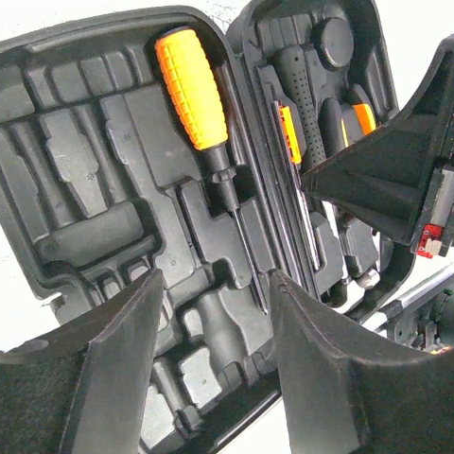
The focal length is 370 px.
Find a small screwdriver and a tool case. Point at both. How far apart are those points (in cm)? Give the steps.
Small screwdriver: at (190, 84), depth ≈ 19.8 cm
Tool case: at (96, 180), depth ≈ 18.0 cm
Offset in the image plane ≈ 7.0 cm
Depth offset = 19.8 − 18.0 = 1.8 cm
Distance = √(offset in the image plane² + depth offset²) = √(7.0² + 1.8²) = 7.2 cm
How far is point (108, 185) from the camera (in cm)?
18.8
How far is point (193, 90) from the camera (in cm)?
19.9
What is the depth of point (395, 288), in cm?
32.9
